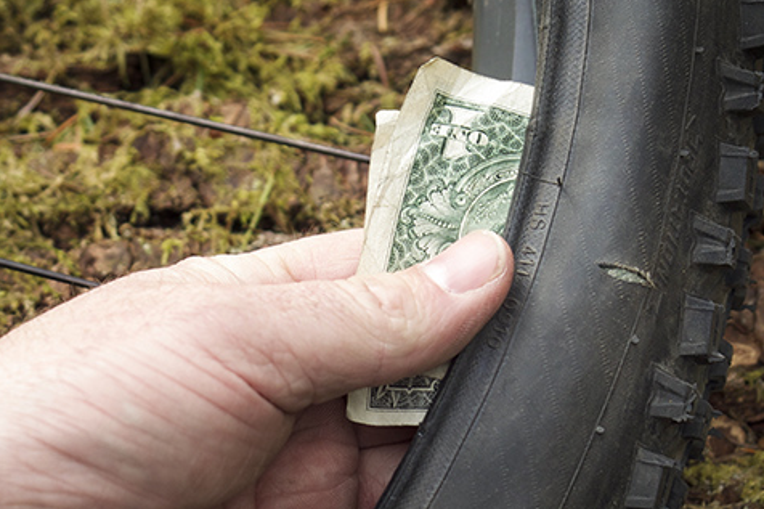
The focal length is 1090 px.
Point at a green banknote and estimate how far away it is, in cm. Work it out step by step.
Position in the image: (437, 195)
Endpoints: (373, 423), (472, 73)
Span in pixels = sqrt((472 - 373)**2 + (423 - 73)**2) = 364 px
Real span ~ 6.5 cm
Distance = focal length * real span / span in pixels = 1090 * 6.5 / 364 = 19.5 cm
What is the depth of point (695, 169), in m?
0.17
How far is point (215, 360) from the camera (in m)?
0.17
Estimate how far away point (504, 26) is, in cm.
20.8
